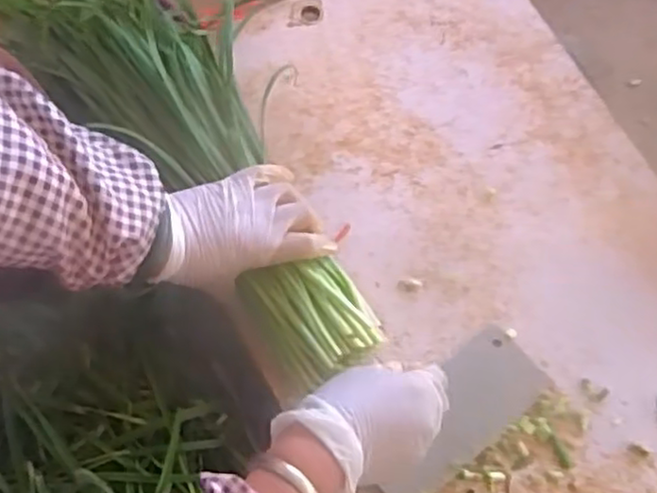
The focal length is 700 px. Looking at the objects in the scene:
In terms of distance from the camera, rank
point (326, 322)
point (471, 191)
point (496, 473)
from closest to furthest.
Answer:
1. point (326, 322)
2. point (496, 473)
3. point (471, 191)

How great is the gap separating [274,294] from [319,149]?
0.180 meters

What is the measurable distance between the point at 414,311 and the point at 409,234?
0.072 metres

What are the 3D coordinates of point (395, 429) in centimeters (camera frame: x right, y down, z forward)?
(4.0, 11.9, 46.4)

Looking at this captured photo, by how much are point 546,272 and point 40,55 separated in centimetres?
49.5

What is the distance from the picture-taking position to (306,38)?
71.5 cm

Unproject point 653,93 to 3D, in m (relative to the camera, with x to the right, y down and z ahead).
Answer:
(0.473, -0.225, 1.174)

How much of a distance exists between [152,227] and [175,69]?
0.647 feet

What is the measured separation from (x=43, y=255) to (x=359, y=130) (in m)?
0.350

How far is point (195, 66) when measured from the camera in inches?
24.41

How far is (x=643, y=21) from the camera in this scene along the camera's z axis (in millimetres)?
1218

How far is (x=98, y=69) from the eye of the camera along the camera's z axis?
60.4 centimetres

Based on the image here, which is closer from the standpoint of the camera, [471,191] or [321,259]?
[321,259]

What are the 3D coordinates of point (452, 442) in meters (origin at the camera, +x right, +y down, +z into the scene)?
(0.096, 0.161, 0.590)

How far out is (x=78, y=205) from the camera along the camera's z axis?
431 millimetres

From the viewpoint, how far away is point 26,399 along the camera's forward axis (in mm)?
573

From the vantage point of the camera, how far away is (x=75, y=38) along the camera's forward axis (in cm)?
61.4

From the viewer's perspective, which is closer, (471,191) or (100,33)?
(100,33)

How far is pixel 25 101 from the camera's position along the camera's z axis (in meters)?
0.434

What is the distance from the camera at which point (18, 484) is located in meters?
0.535

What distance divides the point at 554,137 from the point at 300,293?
316mm

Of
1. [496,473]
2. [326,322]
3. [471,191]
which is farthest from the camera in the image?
[471,191]

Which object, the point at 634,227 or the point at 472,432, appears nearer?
the point at 472,432
